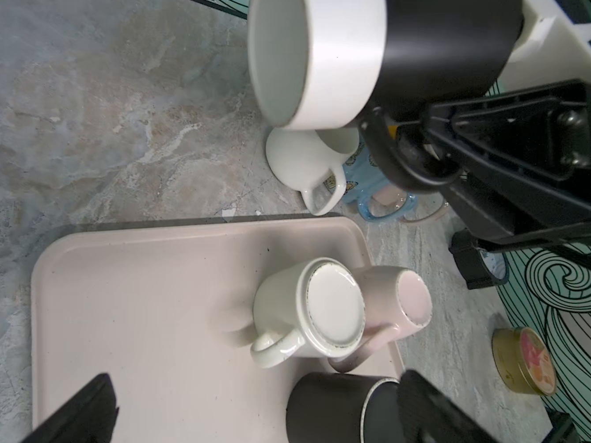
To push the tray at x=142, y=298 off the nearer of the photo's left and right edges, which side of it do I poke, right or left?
Right
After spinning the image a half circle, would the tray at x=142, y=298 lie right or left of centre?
Right
